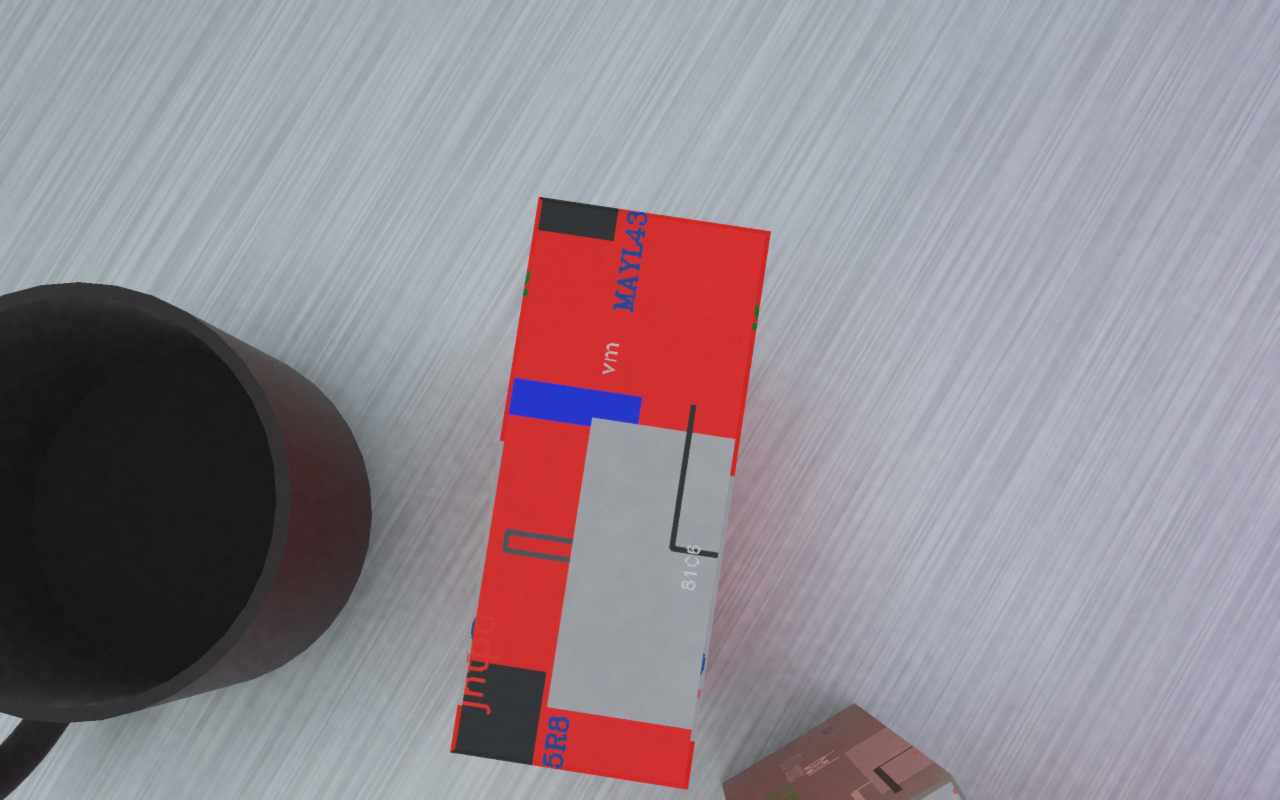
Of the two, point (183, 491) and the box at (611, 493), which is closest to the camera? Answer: box at (611, 493)
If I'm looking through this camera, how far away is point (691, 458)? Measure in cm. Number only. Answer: 30.7
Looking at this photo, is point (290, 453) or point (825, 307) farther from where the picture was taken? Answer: point (825, 307)
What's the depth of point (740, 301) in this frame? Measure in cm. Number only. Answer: 30.9
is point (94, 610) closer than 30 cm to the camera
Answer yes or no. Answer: No.
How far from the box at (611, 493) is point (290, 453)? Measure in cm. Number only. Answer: 10.5
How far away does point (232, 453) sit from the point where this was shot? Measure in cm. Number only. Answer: 48.4
